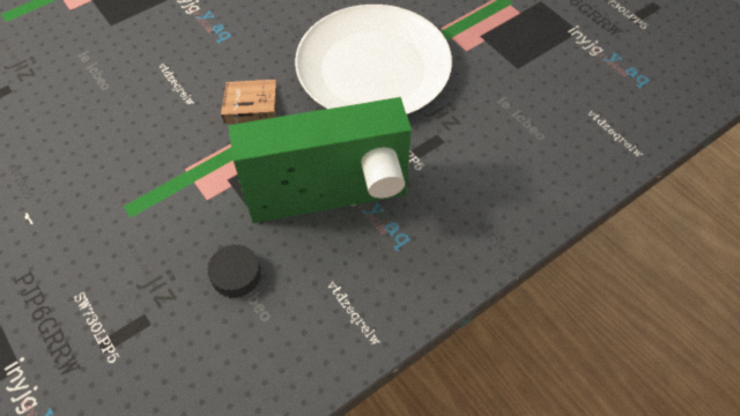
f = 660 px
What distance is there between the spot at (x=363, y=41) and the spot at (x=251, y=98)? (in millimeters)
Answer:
168
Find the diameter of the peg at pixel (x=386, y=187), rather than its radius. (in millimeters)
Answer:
36
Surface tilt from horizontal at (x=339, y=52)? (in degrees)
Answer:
0
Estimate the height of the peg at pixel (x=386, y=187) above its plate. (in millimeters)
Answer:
35
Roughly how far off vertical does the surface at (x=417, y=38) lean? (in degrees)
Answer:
68
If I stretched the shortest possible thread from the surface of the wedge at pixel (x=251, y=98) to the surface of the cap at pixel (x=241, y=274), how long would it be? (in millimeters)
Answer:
174
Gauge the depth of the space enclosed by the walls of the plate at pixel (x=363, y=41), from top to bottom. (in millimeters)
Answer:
16
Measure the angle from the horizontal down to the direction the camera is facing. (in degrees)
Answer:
59
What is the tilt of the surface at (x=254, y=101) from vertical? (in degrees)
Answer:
75
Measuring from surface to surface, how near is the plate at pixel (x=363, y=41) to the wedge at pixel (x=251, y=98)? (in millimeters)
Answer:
32
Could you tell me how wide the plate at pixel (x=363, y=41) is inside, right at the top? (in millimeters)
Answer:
187
